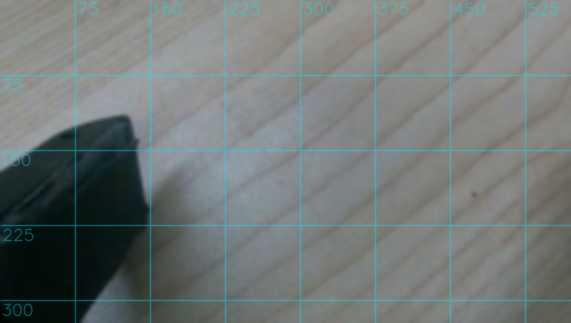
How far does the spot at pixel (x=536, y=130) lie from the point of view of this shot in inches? Around 3.8 inches.
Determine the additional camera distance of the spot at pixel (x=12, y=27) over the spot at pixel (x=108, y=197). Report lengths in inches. Around 1.6 inches.
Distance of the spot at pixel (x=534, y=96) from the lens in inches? Around 3.9 inches.
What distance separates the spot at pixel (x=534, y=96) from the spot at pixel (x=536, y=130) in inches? Around 0.3 inches.
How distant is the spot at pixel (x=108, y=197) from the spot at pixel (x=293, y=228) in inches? Around 1.4 inches.
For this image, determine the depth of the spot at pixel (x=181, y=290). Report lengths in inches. Around 3.7 inches.
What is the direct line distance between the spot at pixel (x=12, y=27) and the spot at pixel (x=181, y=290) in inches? Around 3.0 inches.
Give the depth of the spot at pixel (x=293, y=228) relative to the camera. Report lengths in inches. Around 3.8 inches.
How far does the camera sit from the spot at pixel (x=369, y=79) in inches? Around 4.1 inches.
